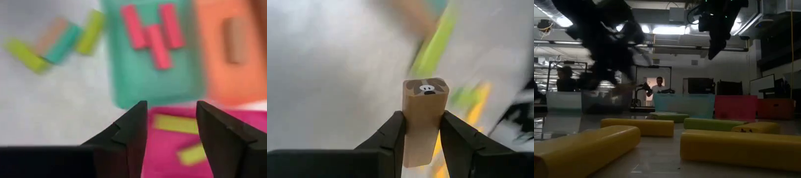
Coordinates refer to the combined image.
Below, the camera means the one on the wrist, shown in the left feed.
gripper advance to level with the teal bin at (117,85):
16.7 cm
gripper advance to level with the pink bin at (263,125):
11.9 cm
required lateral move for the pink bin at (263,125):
Right
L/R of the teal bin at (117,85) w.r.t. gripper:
Left
